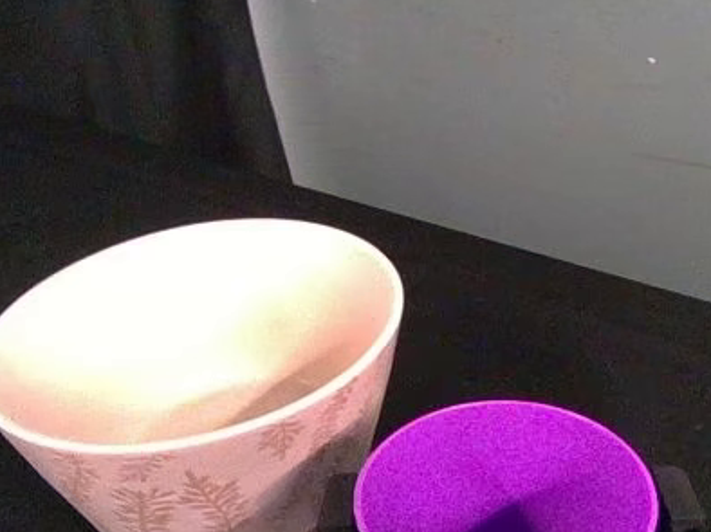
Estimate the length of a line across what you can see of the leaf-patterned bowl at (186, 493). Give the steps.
Physical span ≈ 12.8 cm
Edge pixels: (76, 508), (349, 235)
Apparent span = √((349 - 76)² + (508 - 235)²) = 386 px
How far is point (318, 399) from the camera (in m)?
0.19
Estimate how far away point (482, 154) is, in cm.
77.1
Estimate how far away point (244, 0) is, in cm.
76.2
